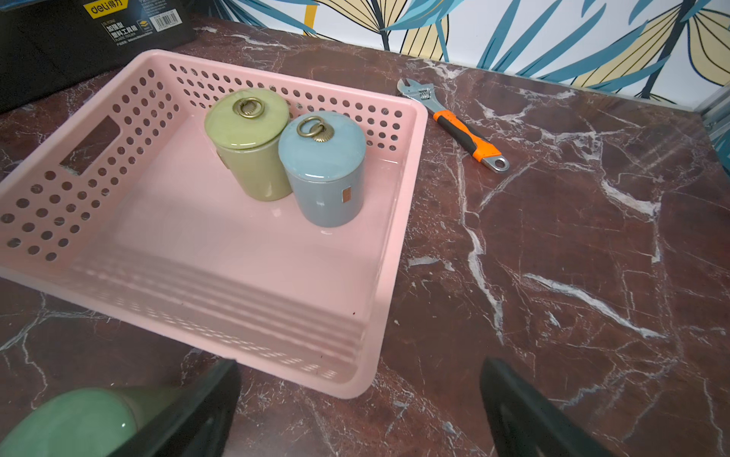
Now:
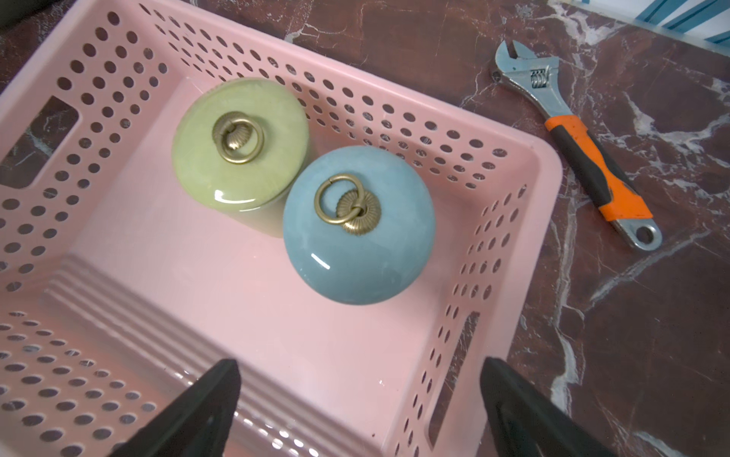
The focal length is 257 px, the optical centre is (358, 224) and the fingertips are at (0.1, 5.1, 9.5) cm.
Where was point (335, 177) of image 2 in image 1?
[308, 118]
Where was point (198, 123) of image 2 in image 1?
[223, 107]
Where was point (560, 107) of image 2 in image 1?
[439, 107]
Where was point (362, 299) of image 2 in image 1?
[331, 175]
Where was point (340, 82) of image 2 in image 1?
[303, 89]
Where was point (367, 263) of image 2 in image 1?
[329, 153]
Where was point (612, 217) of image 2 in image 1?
[480, 158]
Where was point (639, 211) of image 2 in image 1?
[493, 151]
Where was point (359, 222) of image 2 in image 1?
[322, 135]
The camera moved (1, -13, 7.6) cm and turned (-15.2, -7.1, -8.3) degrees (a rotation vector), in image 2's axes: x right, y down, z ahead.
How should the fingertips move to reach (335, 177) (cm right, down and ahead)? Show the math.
In image 1: (308, 118)
Lens distortion: small
Corrected for the turn = (308, 118) rotated by (15.2, 7.1, 8.3) degrees = (359, 23)
Shift in y = 23 − 177 = -154 px
Pixels from centre = 23 − 224 = -201 px
Depth = (focal length × move down − pixels from centre × move ahead) / shift = (257 × (-13) − (-201) × 7.6) / (-154) = (-3341 − (-1527.6)) / (-154) = -1813.4 / (-154) = 11.8 cm
Right of the camera ≈ -1.0 cm
Down from the camera ≈ -2.0 cm
Offset = (right, down, depth) − fingertips = (-1.0, -2.0, 11.8) − (0.1, 5.1, 9.5) = (-1.1, -7.1, 2.3) cm
Is that point where the fingertips would close? no
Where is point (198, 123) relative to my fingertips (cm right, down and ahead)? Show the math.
In image 1: (223, 107)
Lens distortion: small
Corrected for the turn = (223, 107) rotated by (15.2, 7.1, 8.3) degrees = (266, 1)
Shift in y = 1 − 123 = -122 px
Pixels from centre = 1 − 224 = -223 px
Depth = (focal length × move down − pixels from centre × move ahead) / shift = (257 × (-13) − (-223) × 7.6) / (-122) = (-3341 − (-1694.8)) / (-122) = -1646.2 / (-122) = 13.5 cm
Right of the camera ≈ -8.4 cm
Down from the camera ≈ -4.9 cm
Offset = (right, down, depth) − fingertips = (-8.4, -4.9, 13.5) − (0.1, 5.1, 9.5) = (-8.5, -10.0, 4.0) cm
Is that point where the fingertips would close? no
